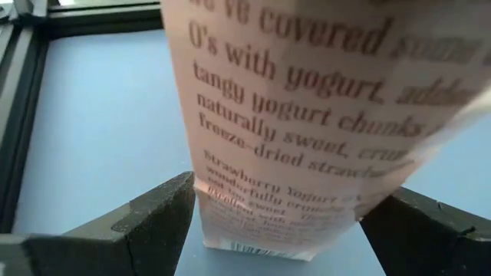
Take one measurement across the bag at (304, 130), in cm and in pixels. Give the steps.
Real size ≈ 5.8 cm
Edges: (186, 130), (457, 130)
Apparent size = 457 - 186 = 271 px
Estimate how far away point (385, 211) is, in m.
0.08
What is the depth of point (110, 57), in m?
0.21
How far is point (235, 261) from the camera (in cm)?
12.2
